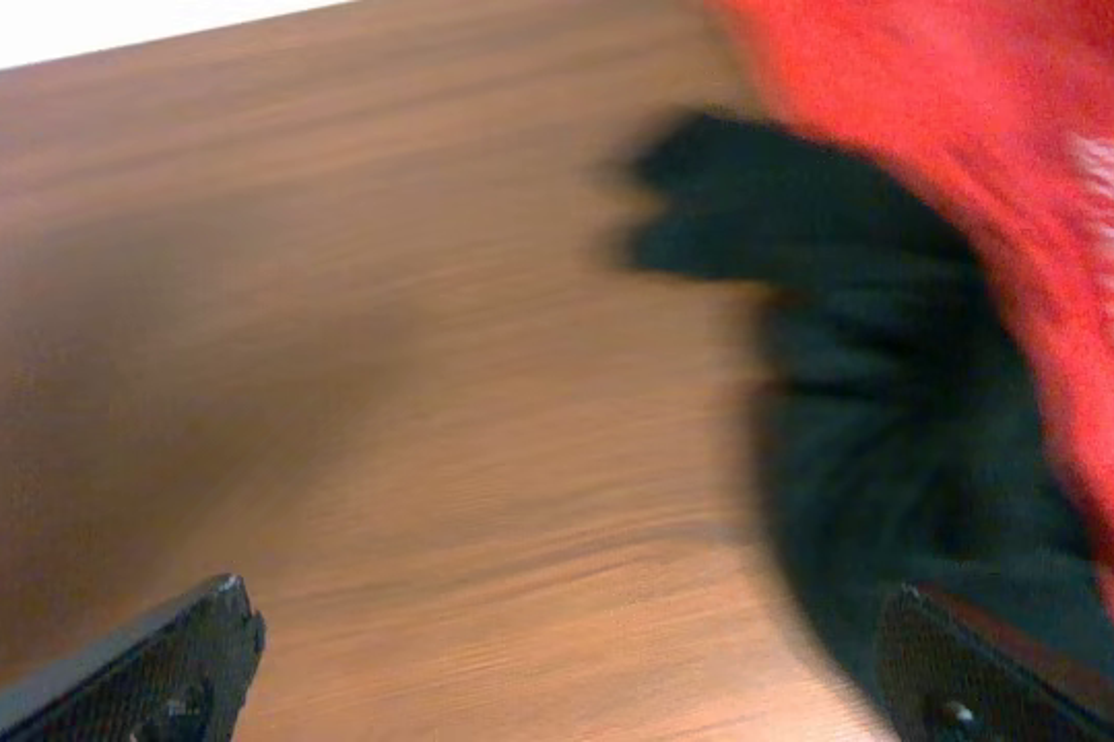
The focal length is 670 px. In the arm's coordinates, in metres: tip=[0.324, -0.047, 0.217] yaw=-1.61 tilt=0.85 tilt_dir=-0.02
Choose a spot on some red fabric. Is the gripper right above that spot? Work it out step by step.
Red fabric: at (1022, 104)
Spot straight below the gripper: (578, 652)
Offset right in the image: about 0.266 m
Offset up in the image: about 0.302 m
Image right, in the arm's axes = (cos(yaw), sin(yaw)) = (cos(-1.61), sin(-1.61)) = (-0.039, -0.999)
Image up, in the arm's axes = (-sin(yaw), cos(yaw)) = (0.999, -0.039)
Move = offset right * image right + offset up * image up = 0.266 * (-0.039, -0.999) + 0.302 * (0.999, -0.039) = (0.291, -0.278) m
Target = tip + move = (0.324, -0.047) + (0.291, -0.278) = (0.615, -0.325) m
Length of the move = sqrt(0.291^2 + (-0.278)^2) = 0.402 m
Lined up (within 0.02 m)? 0.402 >= 0.02, so no
